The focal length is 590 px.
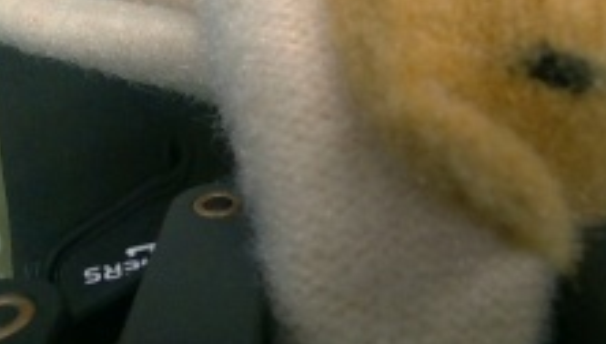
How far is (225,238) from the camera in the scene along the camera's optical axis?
3.02 inches

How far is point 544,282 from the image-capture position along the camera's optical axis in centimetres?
6.6

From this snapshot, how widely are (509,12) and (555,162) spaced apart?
0.65 inches

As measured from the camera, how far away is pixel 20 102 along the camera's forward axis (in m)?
0.202

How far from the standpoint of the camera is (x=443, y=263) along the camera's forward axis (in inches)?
2.54

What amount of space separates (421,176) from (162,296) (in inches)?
1.23

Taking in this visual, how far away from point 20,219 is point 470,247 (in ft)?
0.571

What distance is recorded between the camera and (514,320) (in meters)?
0.065

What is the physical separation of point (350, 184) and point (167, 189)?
0.131 metres

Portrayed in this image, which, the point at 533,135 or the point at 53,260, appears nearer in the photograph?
the point at 533,135

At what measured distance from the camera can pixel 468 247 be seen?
64mm

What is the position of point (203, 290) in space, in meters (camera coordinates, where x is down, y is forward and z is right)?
(0.013, 0.068, -0.011)

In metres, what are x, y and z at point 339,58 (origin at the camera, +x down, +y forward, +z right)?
(-0.013, 0.065, 0.004)

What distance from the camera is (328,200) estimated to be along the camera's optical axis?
0.066 metres

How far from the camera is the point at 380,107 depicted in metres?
0.062

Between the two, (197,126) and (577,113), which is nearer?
(577,113)

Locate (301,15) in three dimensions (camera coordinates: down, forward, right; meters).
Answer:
(-0.018, 0.067, 0.000)

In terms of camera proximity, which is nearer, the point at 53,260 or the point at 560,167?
the point at 560,167

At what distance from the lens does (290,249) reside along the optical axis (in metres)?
0.067
